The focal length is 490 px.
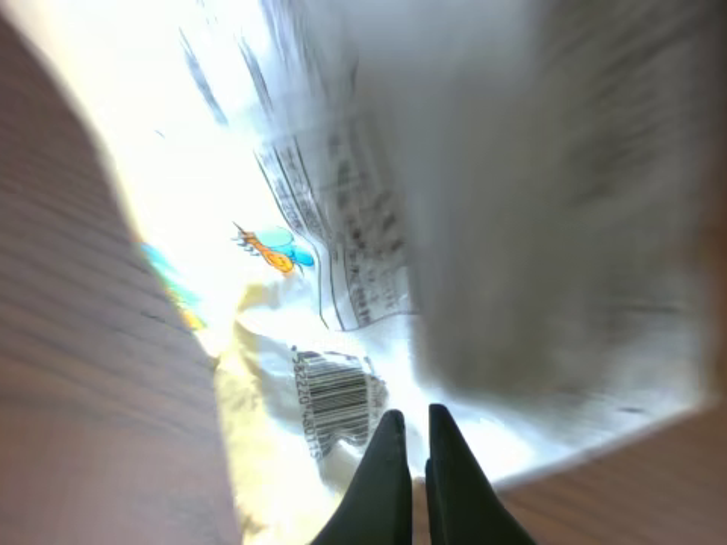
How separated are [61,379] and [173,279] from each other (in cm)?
5.4

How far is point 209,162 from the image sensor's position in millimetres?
121

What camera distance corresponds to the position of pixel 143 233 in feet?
0.432

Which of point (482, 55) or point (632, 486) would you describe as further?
point (632, 486)

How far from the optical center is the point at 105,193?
12.7 cm

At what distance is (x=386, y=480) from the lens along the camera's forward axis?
2.76 inches

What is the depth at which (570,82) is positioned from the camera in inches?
4.26

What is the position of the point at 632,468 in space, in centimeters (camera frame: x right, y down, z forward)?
(9.3, 6.8, 16.2)

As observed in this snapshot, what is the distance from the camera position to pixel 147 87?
11.4cm

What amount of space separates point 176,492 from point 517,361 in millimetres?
126

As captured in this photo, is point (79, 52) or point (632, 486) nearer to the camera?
point (79, 52)

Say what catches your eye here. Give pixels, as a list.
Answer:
- barcode (335, 400)

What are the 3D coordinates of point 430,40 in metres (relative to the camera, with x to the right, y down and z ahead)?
(0.015, -0.051, 0.106)

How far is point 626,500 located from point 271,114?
0.571 ft

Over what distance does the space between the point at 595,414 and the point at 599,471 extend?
0.027 metres

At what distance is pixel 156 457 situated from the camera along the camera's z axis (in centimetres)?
17.0

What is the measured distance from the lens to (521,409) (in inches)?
5.99
